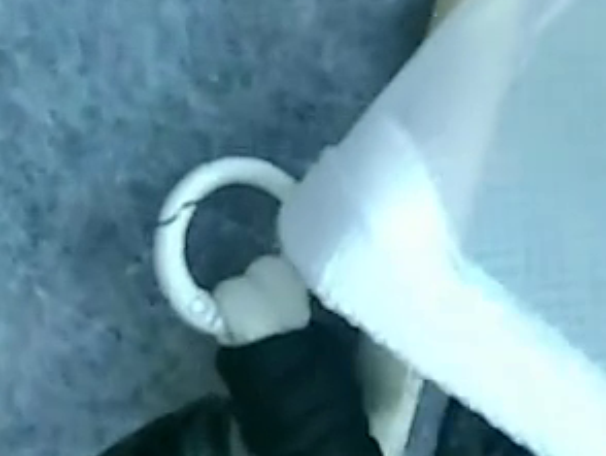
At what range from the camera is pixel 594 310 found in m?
0.121

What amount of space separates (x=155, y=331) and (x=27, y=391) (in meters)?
0.022

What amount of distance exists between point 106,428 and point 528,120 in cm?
7.5

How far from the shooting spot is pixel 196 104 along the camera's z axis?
12.1 centimetres

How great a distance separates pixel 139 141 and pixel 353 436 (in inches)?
1.86

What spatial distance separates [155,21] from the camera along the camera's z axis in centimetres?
11.7

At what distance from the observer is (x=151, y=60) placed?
11.9 centimetres

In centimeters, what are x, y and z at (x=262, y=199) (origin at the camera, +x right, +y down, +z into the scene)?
(-0.5, -0.4, 12.6)

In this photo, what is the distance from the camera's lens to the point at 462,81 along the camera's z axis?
0.375 feet

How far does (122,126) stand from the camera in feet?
0.401

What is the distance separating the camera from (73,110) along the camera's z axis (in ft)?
0.398

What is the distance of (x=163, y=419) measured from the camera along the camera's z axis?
4.68 inches

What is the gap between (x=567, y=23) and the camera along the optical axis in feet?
0.361

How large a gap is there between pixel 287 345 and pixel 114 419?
38 mm

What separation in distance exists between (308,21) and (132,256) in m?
0.040

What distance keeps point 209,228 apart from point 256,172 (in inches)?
0.43

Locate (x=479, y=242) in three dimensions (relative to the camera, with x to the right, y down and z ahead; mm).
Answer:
(22, 2, 118)

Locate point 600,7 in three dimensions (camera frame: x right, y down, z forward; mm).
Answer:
(35, -26, 110)
